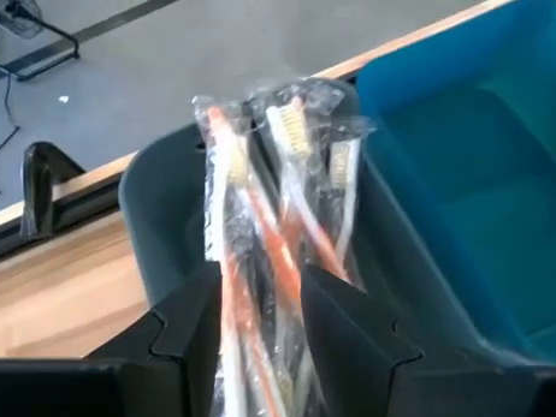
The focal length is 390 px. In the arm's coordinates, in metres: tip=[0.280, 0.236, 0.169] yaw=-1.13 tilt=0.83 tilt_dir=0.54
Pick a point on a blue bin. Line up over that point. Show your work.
Blue bin: at (484, 100)
Going straight down, the gripper lands at: (270, 349)
Offset right in the picture ≈ 0.164 m
Offset up in the picture ≈ 0.172 m
Picture right, in the arm's axes = (cos(yaw), sin(yaw)) = (cos(-1.13), sin(-1.13)) = (0.427, -0.904)
Picture up, in the arm's axes = (-sin(yaw), cos(yaw)) = (0.904, 0.427)
Move = offset right × picture right + offset up × picture up = 0.164 × (0.427, -0.904) + 0.172 × (0.904, 0.427) = (0.226, -0.075) m
Target = tip + move = (0.280, 0.236) + (0.226, -0.075) = (0.506, 0.161) m
Distance to move = √(0.226² + (-0.075)²) = 0.238 m
Lined up before moving (within 0.02 m)? 0.238 ≥ 0.02, so no
